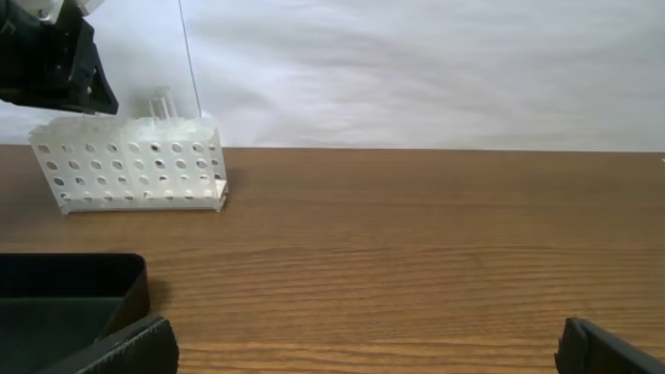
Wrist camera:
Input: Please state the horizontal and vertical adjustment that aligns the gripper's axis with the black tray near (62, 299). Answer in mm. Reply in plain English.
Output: The alignment correction needed for the black tray near (62, 299) in the tool frame is 261 mm left and 144 mm down.
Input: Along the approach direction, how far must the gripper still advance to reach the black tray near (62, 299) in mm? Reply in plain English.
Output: The remaining forward travel before the fingers are even with the black tray near (62, 299) is 183 mm.
